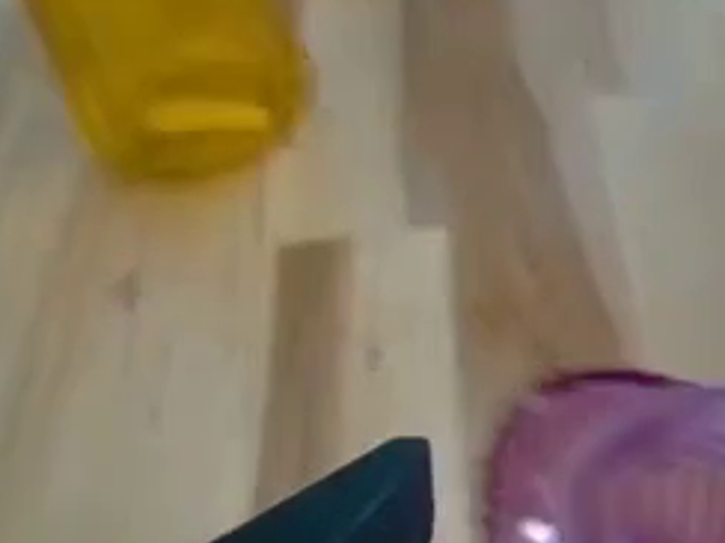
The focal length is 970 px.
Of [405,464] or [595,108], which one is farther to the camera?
[595,108]

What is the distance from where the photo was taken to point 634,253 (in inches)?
9.36

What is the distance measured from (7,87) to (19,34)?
32mm

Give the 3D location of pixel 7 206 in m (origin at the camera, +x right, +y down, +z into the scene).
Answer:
(-0.093, -0.017, 0.297)

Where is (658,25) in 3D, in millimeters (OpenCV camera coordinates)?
(96, -81, 304)

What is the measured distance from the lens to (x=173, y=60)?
276mm

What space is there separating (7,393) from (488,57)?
0.165 metres

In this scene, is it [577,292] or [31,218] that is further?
[31,218]

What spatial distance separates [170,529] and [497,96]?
156 mm

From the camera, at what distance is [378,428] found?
217 millimetres

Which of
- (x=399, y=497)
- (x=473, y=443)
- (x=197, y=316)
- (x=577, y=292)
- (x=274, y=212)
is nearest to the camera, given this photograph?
(x=399, y=497)

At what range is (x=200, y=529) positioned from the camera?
0.209m

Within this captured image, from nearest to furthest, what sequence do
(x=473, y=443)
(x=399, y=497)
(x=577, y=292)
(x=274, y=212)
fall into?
(x=399, y=497) < (x=473, y=443) < (x=577, y=292) < (x=274, y=212)

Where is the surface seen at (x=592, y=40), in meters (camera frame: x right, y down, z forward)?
(0.074, -0.075, 0.305)

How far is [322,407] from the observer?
0.225 metres

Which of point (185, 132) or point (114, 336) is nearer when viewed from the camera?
point (114, 336)

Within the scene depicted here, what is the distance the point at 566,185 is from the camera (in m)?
0.260

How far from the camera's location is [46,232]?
28.6cm

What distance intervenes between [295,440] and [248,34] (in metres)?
0.119

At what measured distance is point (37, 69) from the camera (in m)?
0.345

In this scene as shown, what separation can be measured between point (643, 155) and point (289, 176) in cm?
9.9

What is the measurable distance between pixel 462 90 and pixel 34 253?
0.126 metres

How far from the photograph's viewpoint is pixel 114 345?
25.1 centimetres
